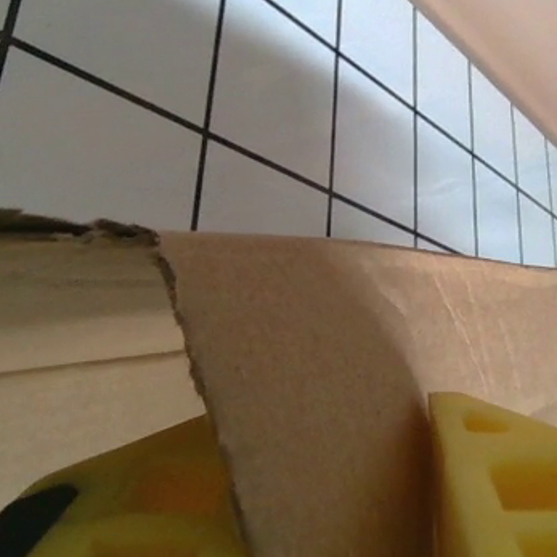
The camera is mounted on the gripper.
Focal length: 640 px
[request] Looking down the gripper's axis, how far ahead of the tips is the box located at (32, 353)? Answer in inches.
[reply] 4.0
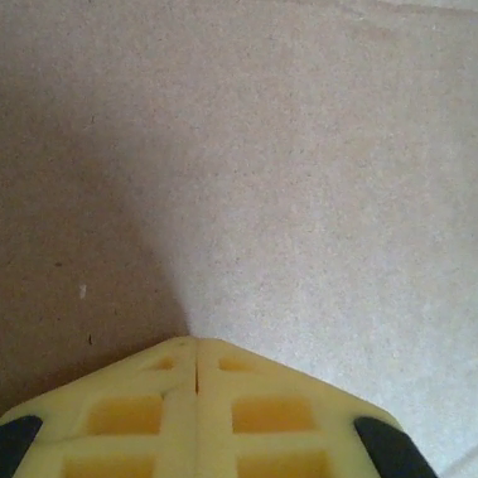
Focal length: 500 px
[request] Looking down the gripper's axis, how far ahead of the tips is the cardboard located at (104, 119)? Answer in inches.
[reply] 0.5
